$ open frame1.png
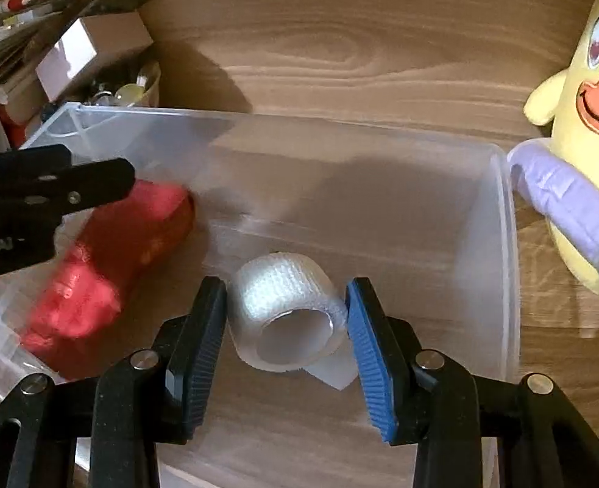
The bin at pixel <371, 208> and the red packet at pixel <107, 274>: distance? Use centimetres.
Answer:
Straight line: 14.4 cm.
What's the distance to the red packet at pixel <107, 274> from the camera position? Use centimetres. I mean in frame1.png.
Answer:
The red packet at pixel <107, 274> sits about 18.3 cm away.
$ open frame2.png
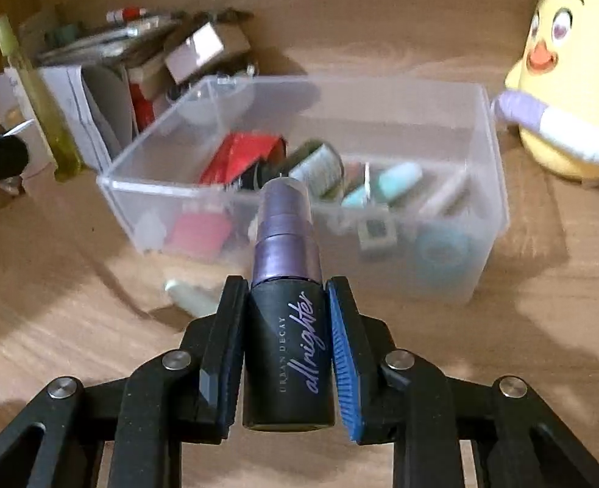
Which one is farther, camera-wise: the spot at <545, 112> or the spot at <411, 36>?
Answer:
The spot at <411, 36> is the farther one.
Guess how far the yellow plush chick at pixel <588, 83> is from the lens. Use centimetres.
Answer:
I'd say 19.0 cm.
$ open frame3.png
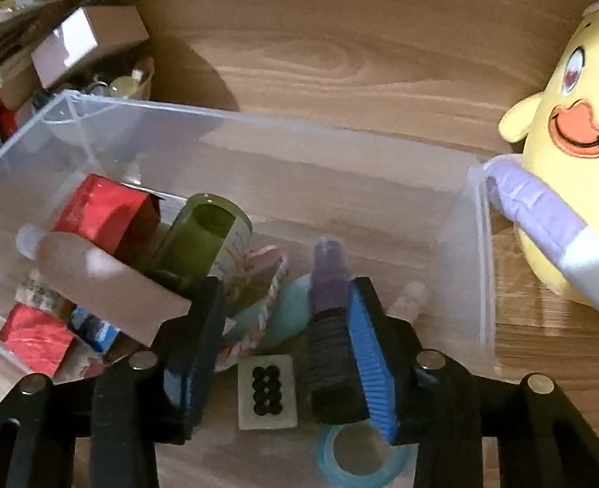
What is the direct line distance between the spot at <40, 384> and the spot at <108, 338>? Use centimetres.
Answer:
I get 11.2 cm.
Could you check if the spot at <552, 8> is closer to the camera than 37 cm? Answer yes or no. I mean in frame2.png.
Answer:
Yes
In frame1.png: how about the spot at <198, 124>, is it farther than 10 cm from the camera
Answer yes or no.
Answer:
Yes
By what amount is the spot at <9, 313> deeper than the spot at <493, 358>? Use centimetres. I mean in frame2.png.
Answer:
7.0 cm, approximately.
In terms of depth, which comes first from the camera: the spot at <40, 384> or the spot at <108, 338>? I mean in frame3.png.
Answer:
The spot at <40, 384>.
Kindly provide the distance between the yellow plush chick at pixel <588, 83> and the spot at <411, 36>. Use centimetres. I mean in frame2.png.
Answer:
I'd say 20.9 cm.
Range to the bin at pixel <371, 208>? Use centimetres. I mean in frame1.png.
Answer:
Roughly 19.2 cm from the viewpoint.
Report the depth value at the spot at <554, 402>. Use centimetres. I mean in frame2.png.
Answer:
Looks like 16.2 cm.
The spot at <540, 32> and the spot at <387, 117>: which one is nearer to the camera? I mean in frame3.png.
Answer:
The spot at <540, 32>, it seems.
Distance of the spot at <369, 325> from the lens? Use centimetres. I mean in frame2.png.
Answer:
Maybe 9.9 cm.
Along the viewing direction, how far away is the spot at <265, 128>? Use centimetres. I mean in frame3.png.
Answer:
18.1 cm or so.
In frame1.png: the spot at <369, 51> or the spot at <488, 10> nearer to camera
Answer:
Closer: the spot at <488, 10>
